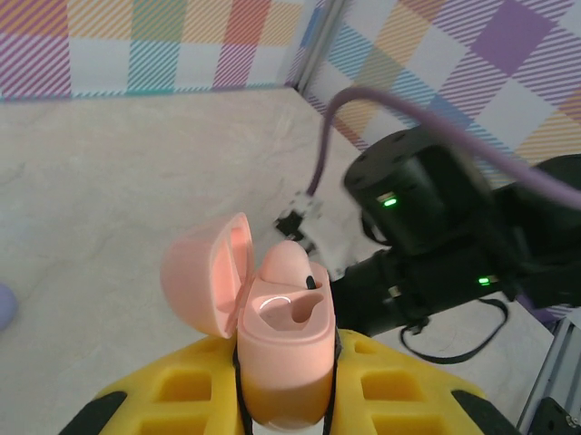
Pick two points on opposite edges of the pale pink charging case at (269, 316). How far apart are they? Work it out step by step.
Physical size ≈ 4.4 cm
Edge pixels: (202, 225), (329, 398)
Apparent size = √((329 − 202)² + (398 − 225)²) = 215 px
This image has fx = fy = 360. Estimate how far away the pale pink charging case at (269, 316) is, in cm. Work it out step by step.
Depth = focal length × physical size ÷ apparent size = 360 × 4.4 ÷ 215 = 7.4 cm
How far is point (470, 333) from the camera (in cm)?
51.2
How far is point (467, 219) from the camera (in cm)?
20.7
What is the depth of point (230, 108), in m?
0.674
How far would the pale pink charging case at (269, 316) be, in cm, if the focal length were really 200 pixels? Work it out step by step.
Depth = focal length × physical size ÷ apparent size = 200 × 4.4 ÷ 215 = 4.1 cm
